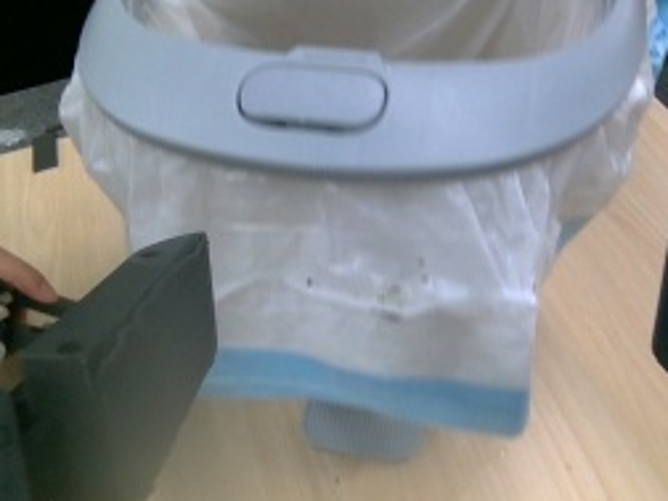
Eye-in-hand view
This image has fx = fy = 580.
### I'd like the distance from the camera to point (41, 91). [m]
1.630

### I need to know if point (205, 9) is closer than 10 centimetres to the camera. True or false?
False

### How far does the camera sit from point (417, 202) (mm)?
152

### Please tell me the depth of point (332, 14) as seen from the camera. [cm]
29.2

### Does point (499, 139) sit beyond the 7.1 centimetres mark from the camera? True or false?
True

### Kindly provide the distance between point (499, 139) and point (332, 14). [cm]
17.9

